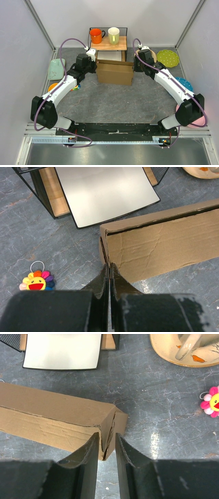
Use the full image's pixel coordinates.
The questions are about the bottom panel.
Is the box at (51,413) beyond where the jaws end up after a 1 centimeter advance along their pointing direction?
Yes

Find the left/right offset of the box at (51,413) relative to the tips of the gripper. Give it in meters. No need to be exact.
0.06 left

